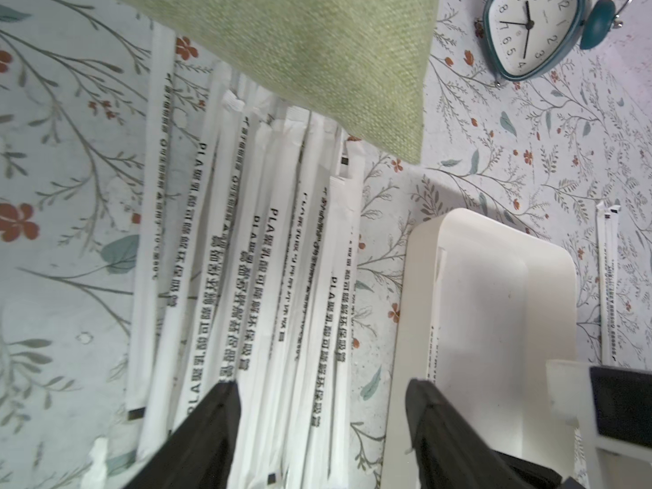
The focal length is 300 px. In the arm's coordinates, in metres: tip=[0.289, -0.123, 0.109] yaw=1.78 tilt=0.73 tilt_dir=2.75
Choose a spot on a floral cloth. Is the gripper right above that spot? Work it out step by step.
Floral cloth: at (38, 50)
Going straight down, the gripper lands at: (259, 336)
Offset right in the image ≈ -0.113 m
Offset up in the image ≈ 0.142 m
Image right, in the arm's axes = (cos(yaw), sin(yaw)) = (cos(1.78), sin(1.78)) = (-0.208, 0.978)
Image up, in the arm's axes = (-sin(yaw), cos(yaw)) = (-0.978, -0.208)
Move = offset right × image right + offset up × image up = -0.113 × (-0.208, 0.978) + 0.142 × (-0.978, -0.208) = (-0.115, -0.140) m
New position = tip + move = (0.289, -0.123) + (-0.115, -0.140) = (0.174, -0.263) m
Length of the move = √((-0.115)² + (-0.140)²) = 0.181 m
Lined up (within 0.02 m)? 0.181 ≥ 0.02, so no
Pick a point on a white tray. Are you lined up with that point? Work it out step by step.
White tray: at (489, 283)
Going straight down, the gripper lands at: (259, 336)
Offset right in the image ≈ 0.212 m
Offset up in the image ≈ 0.024 m
Image right, in the arm's axes = (cos(yaw), sin(yaw)) = (cos(1.78), sin(1.78)) = (-0.208, 0.978)
Image up, in the arm's axes = (-sin(yaw), cos(yaw)) = (-0.978, -0.208)
Move = offset right × image right + offset up × image up = 0.212 × (-0.208, 0.978) + 0.024 × (-0.978, -0.208) = (-0.068, 0.202) m
New position = tip + move = (0.289, -0.123) + (-0.068, 0.202) = (0.221, 0.079) m
Length of the move = √((-0.068)² + 0.202²) = 0.213 m
Lined up (within 0.02 m)? 0.213 ≥ 0.02, so no
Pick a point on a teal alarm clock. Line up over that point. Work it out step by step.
Teal alarm clock: at (540, 14)
Going straight down, the gripper lands at: (259, 336)
Offset right in the image ≈ 0.242 m
Offset up in the image ≈ 0.254 m
Image right, in the arm's axes = (cos(yaw), sin(yaw)) = (cos(1.78), sin(1.78)) = (-0.208, 0.978)
Image up, in the arm's axes = (-sin(yaw), cos(yaw)) = (-0.978, -0.208)
Move = offset right × image right + offset up × image up = 0.242 × (-0.208, 0.978) + 0.254 × (-0.978, -0.208) = (-0.299, 0.184) m
New position = tip + move = (0.289, -0.123) + (-0.299, 0.184) = (-0.010, 0.061) m
Length of the move = √((-0.299)² + 0.184²) = 0.351 m
Lined up before the move (within 0.02 m)? 0.351 ≥ 0.02, so no
